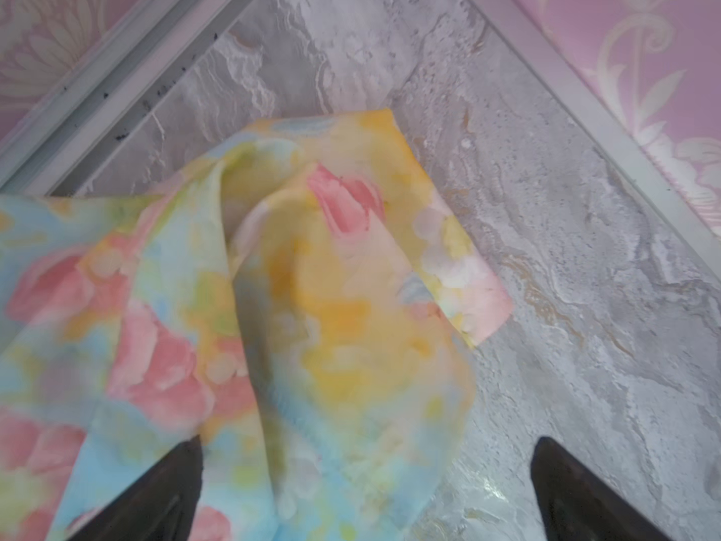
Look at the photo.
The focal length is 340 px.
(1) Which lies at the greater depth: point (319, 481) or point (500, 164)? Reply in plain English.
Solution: In this photo, of point (319, 481) and point (500, 164), the more distant one is point (500, 164).
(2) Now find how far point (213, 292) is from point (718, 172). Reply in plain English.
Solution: As the crow flies, point (718, 172) to point (213, 292) is 29.9 cm.
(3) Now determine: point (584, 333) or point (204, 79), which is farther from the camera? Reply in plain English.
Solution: Comparing point (204, 79) and point (584, 333), the more distant object is point (584, 333).
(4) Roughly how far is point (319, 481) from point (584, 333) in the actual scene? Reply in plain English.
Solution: Measured point to point, point (319, 481) and point (584, 333) are 18.3 cm apart.
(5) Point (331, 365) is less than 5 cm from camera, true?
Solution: no
